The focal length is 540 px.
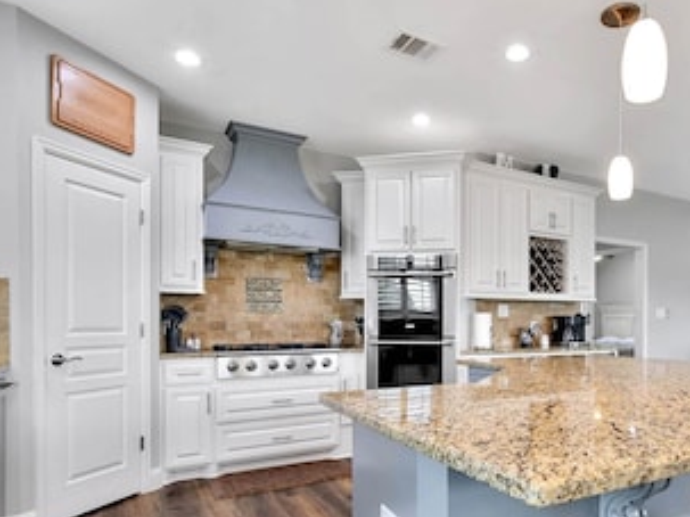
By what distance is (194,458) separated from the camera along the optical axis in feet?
12.5

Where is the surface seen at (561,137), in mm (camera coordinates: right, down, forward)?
(1771, -976, 4204)

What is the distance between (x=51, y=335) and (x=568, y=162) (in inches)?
161

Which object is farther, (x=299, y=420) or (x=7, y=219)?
(x=299, y=420)

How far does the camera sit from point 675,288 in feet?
17.8

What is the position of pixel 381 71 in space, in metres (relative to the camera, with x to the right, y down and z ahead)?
(0.28, -1.08, 3.42)

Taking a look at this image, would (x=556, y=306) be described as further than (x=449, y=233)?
Yes

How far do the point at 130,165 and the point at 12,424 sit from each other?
5.17 ft

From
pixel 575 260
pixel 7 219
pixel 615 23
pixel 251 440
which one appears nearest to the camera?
pixel 615 23

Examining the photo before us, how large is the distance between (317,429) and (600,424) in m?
3.41

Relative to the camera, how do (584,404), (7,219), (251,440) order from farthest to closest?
(251,440) > (7,219) > (584,404)

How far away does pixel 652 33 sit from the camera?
153 cm

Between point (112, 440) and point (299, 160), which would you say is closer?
point (112, 440)

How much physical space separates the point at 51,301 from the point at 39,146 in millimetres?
778

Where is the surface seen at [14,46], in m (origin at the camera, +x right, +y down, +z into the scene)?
(-1.48, -0.97, 3.27)

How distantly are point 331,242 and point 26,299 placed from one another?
6.36ft

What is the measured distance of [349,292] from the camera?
15.1ft

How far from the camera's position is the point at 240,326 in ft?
14.9

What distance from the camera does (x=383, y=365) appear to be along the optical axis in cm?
417

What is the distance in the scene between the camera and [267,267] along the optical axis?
4673 millimetres

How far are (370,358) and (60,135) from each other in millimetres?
2270

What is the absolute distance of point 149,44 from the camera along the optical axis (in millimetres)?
3448

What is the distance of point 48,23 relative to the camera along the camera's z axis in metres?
3.39
